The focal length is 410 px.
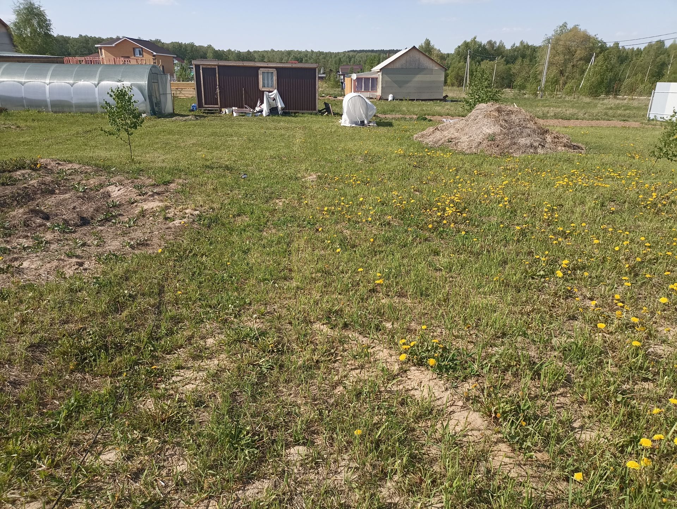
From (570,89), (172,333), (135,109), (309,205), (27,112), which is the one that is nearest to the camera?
(172,333)

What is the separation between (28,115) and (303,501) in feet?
86.7

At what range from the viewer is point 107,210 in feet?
26.0

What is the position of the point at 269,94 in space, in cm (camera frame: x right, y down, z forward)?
(-458, -1060, 2750)

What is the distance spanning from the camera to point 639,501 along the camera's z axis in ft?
8.18

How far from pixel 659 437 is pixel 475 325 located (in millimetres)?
1878

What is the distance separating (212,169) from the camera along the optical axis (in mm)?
11844

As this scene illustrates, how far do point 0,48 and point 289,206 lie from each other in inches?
2754

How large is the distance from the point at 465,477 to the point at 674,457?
143 centimetres

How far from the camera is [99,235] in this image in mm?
6750

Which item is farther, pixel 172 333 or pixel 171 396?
pixel 172 333

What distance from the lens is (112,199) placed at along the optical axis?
334 inches

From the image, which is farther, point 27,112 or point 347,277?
point 27,112

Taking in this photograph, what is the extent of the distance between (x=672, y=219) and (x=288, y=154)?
34.8ft

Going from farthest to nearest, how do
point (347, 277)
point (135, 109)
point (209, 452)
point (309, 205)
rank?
point (135, 109), point (309, 205), point (347, 277), point (209, 452)

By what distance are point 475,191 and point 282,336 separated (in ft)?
21.7

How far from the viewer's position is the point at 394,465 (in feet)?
9.25

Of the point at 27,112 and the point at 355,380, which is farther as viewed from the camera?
the point at 27,112

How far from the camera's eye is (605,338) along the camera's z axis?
4.20 meters

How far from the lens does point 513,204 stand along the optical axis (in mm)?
8367

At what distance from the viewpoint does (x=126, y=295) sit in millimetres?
4977

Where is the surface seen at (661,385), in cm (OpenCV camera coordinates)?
(269, 109, 345)

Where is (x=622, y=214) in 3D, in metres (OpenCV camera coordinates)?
(5.31, -0.74, 7.74)
